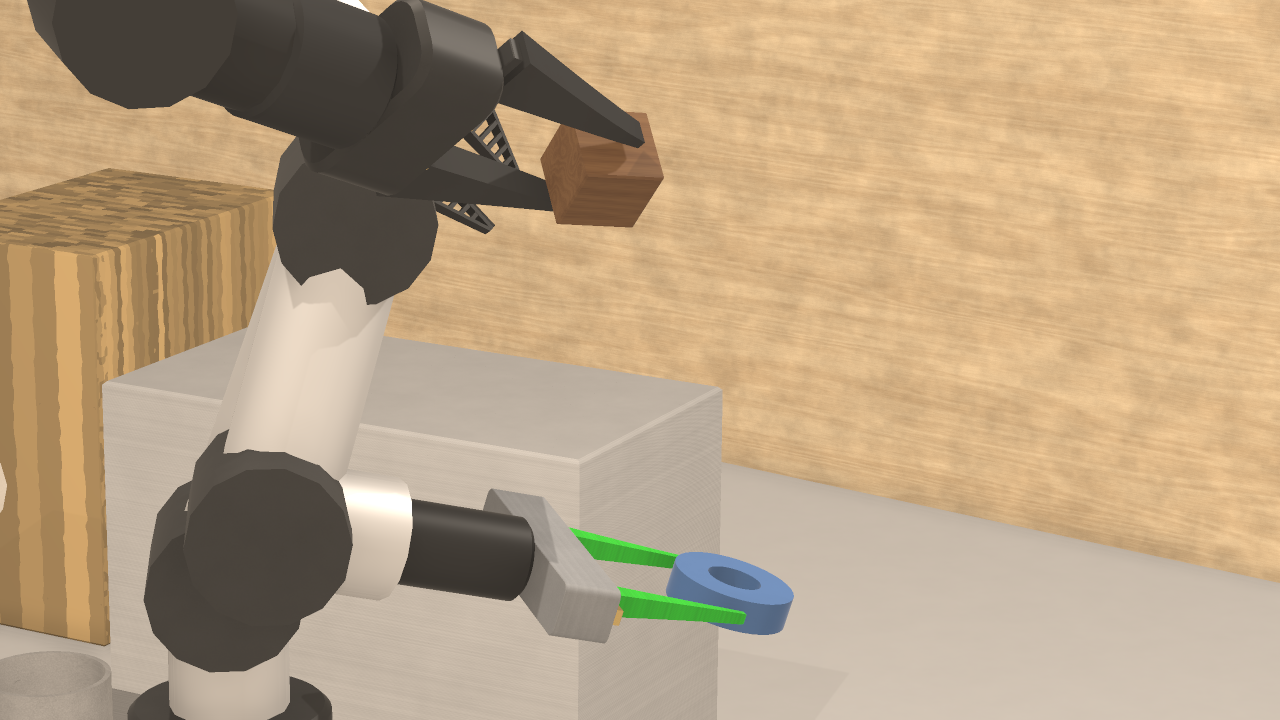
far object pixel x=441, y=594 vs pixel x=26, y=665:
Pixel x=441, y=594
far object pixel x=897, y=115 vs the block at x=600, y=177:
Pixel x=897, y=115
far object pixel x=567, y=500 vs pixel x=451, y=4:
Pixel x=451, y=4
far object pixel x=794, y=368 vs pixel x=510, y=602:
Pixel x=794, y=368
